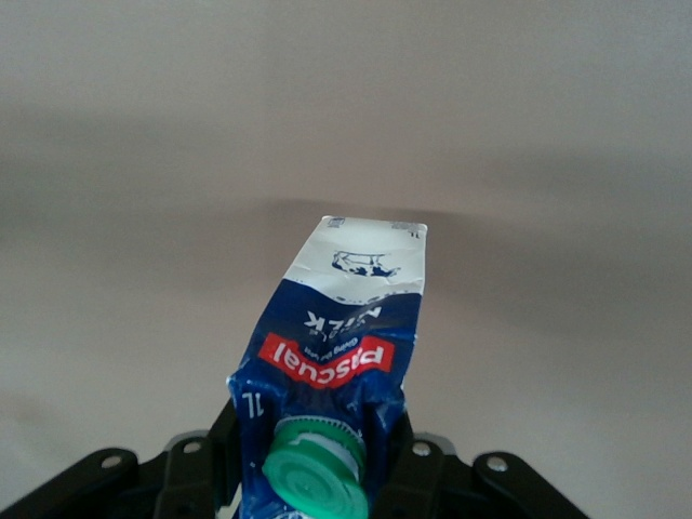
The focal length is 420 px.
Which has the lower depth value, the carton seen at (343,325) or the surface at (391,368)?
the surface at (391,368)
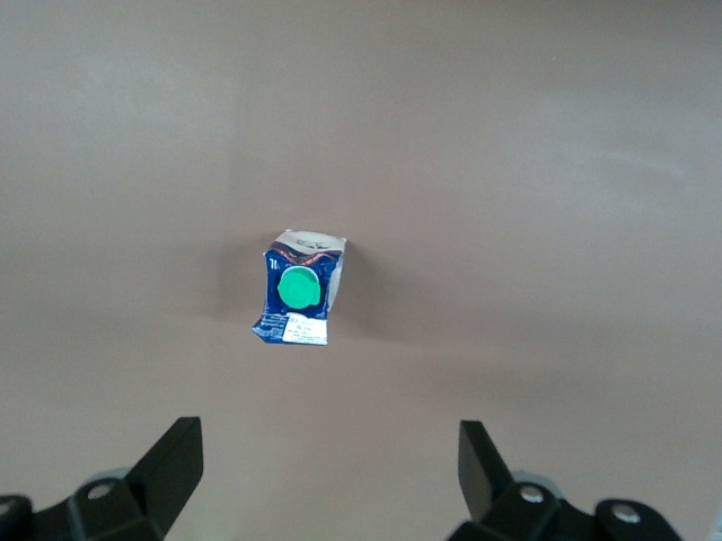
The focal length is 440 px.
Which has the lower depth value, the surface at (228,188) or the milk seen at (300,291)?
the milk seen at (300,291)
